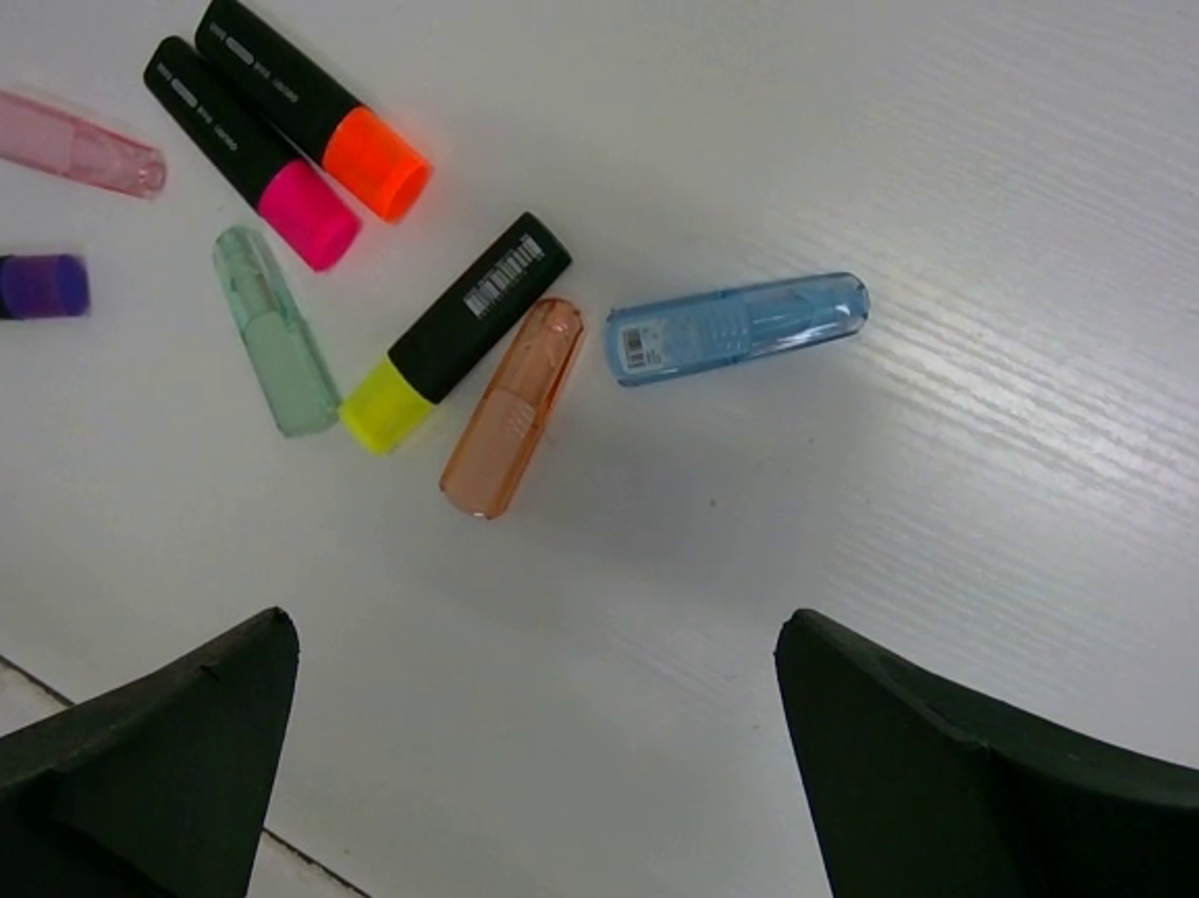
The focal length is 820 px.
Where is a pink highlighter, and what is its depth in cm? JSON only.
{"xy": [30, 134], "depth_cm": 33.0}
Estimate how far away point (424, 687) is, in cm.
34.1
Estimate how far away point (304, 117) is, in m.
0.290
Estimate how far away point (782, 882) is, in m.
0.312
